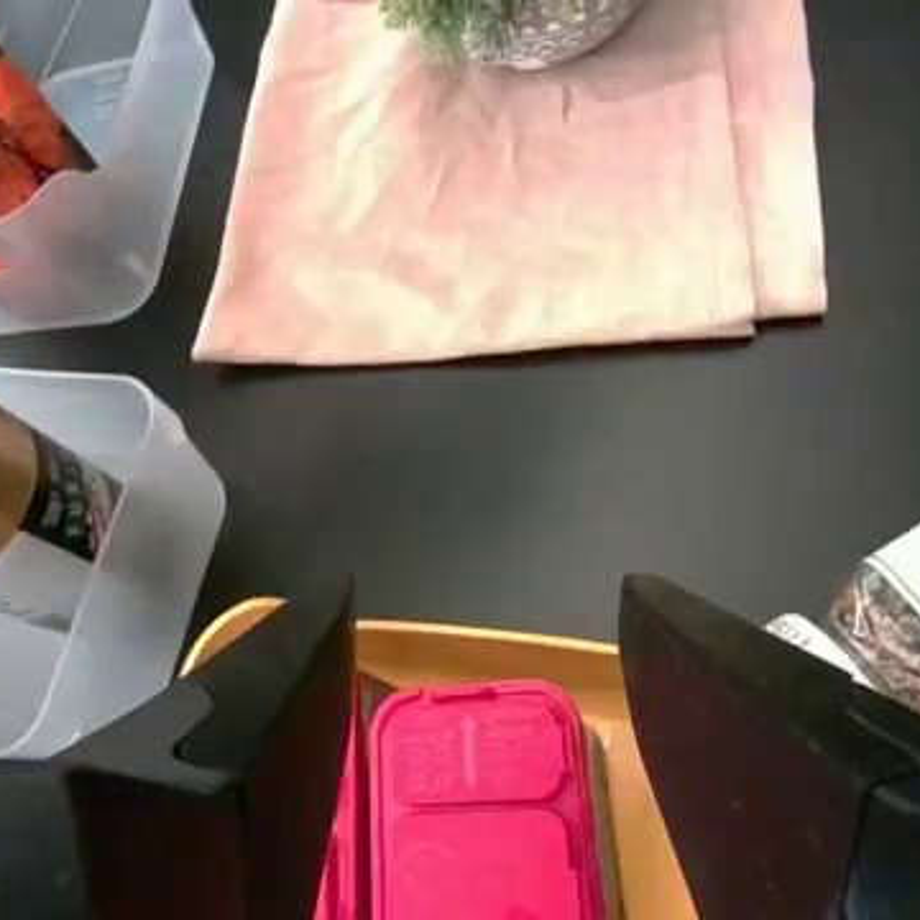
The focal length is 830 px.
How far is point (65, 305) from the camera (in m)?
0.38
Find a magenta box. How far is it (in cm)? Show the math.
Position in the image: (484, 793)
Endpoints: (369, 799), (594, 799)
Apparent size = 594 - 369 = 225 px
True size ≈ 4.8 cm
Depth = focal length × true size / apparent size = 830 × 4.8 / 225 = 17.7 cm
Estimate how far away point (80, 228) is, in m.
0.34
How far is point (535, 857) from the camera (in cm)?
16.7
